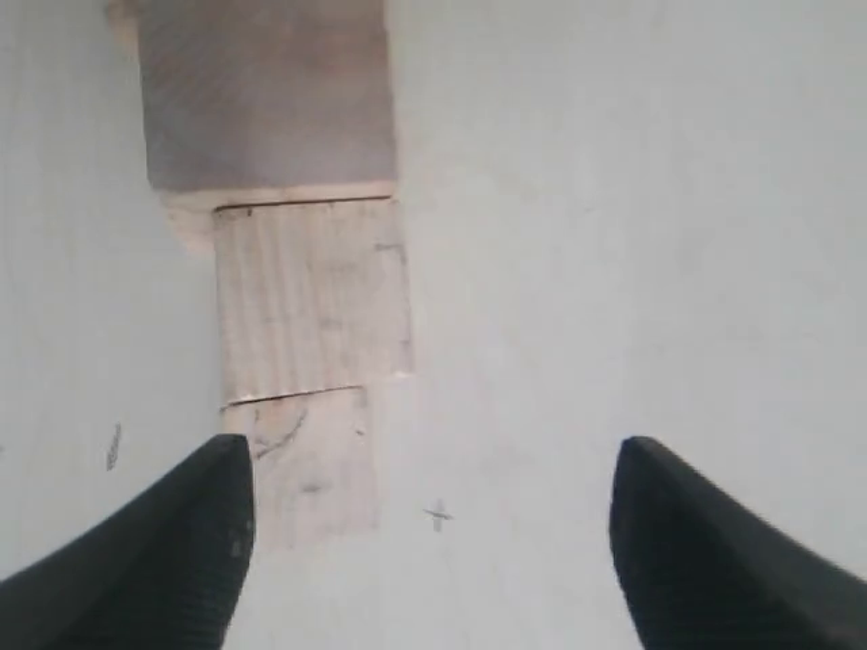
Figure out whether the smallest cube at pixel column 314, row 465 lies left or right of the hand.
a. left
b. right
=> a
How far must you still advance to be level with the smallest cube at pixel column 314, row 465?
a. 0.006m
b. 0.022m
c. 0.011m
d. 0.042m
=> d
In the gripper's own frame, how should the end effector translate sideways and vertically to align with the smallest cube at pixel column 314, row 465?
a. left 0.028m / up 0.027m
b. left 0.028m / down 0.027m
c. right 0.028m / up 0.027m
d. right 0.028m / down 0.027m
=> b
